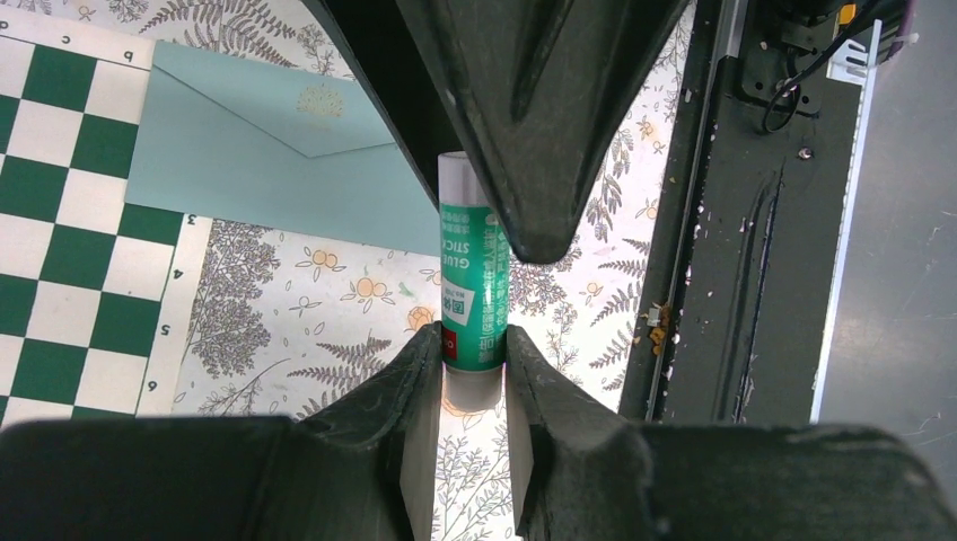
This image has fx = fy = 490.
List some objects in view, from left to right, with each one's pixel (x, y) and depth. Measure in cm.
1. green checkered chessboard: [85, 271], 30.8 cm
2. light blue envelope: [224, 136], 32.1 cm

